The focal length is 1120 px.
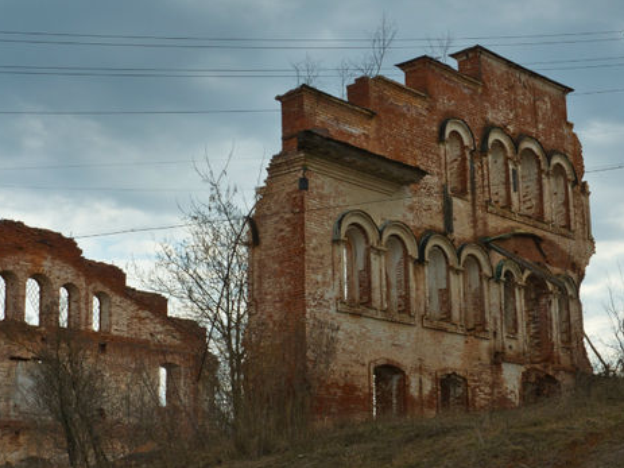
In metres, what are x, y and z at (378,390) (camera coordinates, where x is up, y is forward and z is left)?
(-3.46, 24.74, -1.46)

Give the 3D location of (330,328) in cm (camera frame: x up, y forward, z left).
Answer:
(-193, 2287, -39)

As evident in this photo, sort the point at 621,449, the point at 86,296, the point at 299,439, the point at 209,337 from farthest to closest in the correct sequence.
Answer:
the point at 86,296 → the point at 209,337 → the point at 299,439 → the point at 621,449

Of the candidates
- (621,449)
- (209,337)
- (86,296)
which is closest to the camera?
(621,449)

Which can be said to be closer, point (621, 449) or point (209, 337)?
point (621, 449)

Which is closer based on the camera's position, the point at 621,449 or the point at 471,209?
the point at 621,449

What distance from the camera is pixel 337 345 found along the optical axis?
23093 millimetres

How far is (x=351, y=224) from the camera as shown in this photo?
79.5 feet

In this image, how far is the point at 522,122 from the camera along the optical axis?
99.9 feet

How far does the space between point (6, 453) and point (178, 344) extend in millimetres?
7224

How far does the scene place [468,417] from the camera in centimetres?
2107

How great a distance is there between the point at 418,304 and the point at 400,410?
97.8 inches

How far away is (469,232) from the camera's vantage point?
27.7 m

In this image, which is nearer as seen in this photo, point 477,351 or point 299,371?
point 299,371

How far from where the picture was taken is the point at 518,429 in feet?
62.0

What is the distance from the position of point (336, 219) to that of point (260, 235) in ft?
5.37

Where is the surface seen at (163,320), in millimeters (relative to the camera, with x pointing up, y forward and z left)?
(-2767, 35814, 4754)

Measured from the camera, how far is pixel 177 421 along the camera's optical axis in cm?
2203

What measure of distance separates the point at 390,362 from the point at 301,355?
2.96 metres

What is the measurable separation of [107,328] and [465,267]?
12596mm

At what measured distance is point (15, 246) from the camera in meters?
32.9

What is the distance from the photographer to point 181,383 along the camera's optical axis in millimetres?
34201

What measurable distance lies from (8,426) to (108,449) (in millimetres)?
3361
